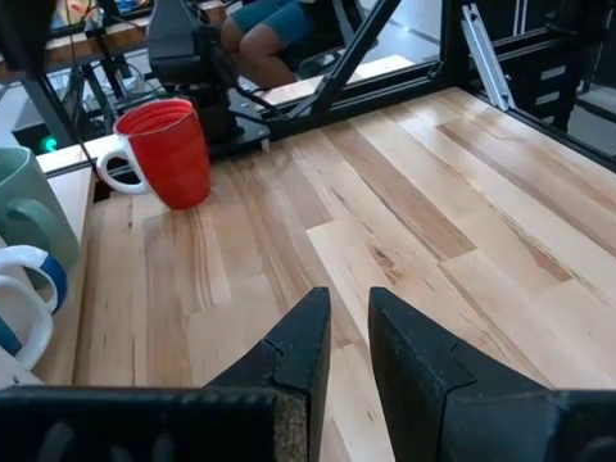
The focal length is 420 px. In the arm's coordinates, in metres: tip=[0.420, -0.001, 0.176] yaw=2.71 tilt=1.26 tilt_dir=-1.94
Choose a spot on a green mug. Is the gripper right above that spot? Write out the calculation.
Green mug: pixel (37, 229)
Spot straight below the gripper: below the image
Error right in the image ~ -0.231 m
Error up in the image ~ 0.167 m
Image right, in the arm's axes = (cos(yaw), sin(yaw)) = (cos(2.71), sin(2.71)) = (-0.908, 0.418)
Image up, in the arm's axes = (-sin(yaw), cos(yaw)) = (-0.418, -0.908)
Move = error right * image right + error up * image up = -0.231 * (-0.908, 0.418) + 0.167 * (-0.418, -0.908) = (0.140, -0.248) m
New position = tip + move = (0.420, -0.001) + (0.140, -0.248) = (0.560, -0.249) m
Length of the move = sqrt(0.140**2 + (-0.248)**2) = 0.285 m
Lined up (within 0.02 m)? 0.285 >= 0.02, so no
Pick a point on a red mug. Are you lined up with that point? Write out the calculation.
Red mug: pixel (157, 130)
Spot straight below the gripper: below the image
Error right in the image ~ -0.205 m
Error up in the image ~ 0.360 m
Image right, in the arm's axes = (cos(yaw), sin(yaw)) = (cos(2.71), sin(2.71)) = (-0.908, 0.418)
Image up, in the arm's axes = (-sin(yaw), cos(yaw)) = (-0.418, -0.908)
Move = error right * image right + error up * image up = -0.205 * (-0.908, 0.418) + 0.360 * (-0.418, -0.908) = (0.036, -0.413) m
New position = tip + move = (0.420, -0.001) + (0.036, -0.413) = (0.456, -0.414) m
Length of the move = sqrt(0.036**2 + (-0.413)**2) = 0.415 m
Lined up (within 0.02 m)? 0.415 >= 0.02, so no
